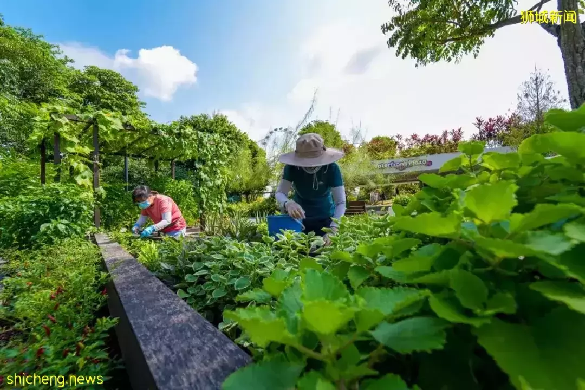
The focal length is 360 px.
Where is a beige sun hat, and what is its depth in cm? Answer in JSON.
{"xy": [311, 153], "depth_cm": 257.0}
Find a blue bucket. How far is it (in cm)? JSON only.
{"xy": [283, 223], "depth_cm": 222.8}
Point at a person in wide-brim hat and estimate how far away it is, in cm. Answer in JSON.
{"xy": [312, 185], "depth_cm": 263.0}
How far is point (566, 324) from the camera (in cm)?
78.0
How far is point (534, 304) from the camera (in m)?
0.812
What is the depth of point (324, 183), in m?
2.615
